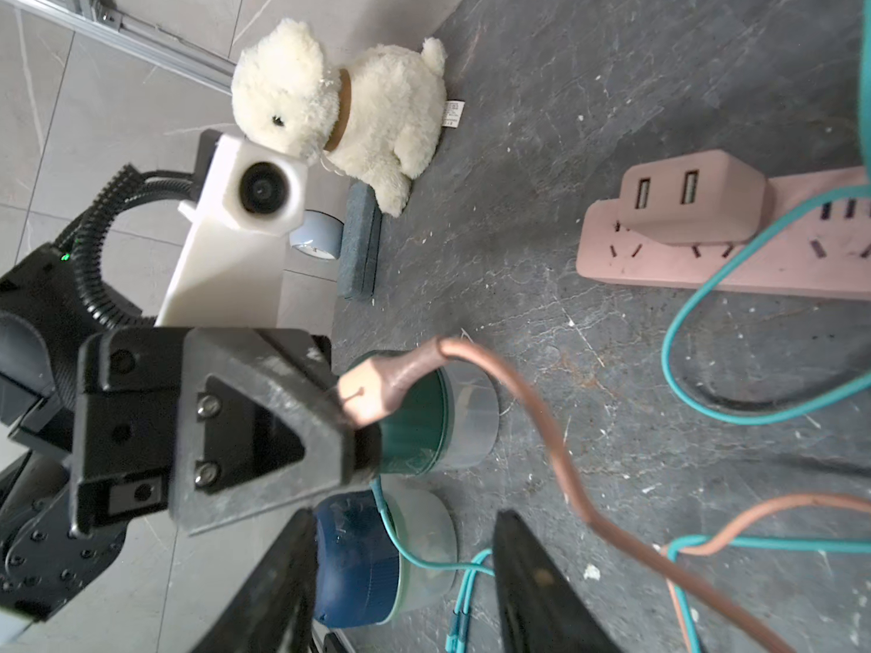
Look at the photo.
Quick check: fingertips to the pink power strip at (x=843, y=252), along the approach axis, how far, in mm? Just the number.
79
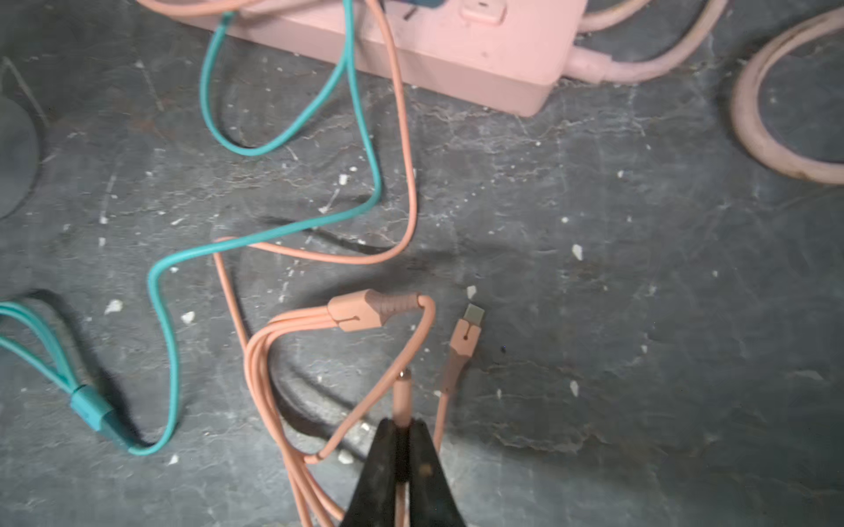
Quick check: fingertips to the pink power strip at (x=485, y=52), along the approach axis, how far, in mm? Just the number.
80
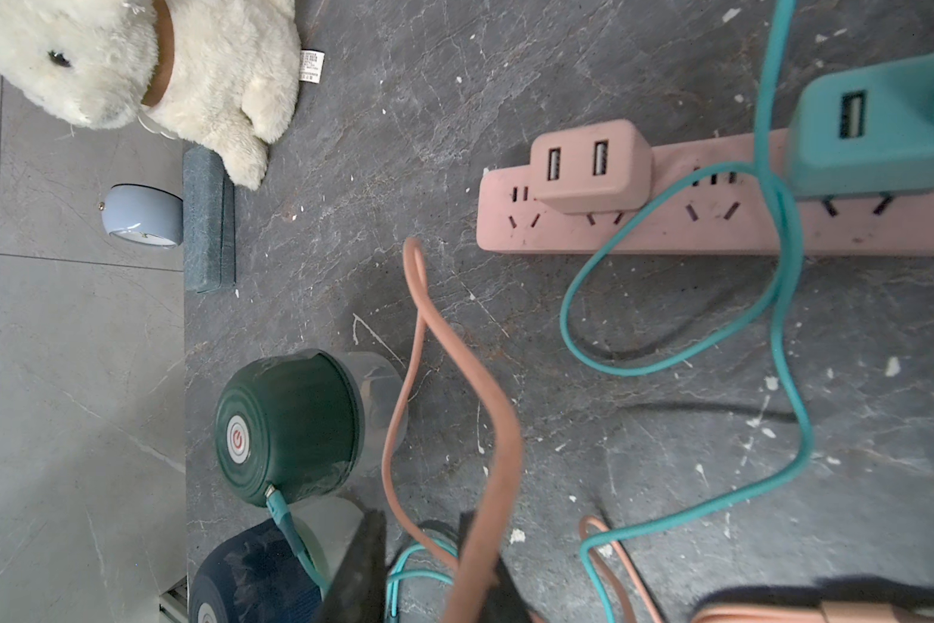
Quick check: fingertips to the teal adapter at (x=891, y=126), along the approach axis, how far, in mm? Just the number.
55
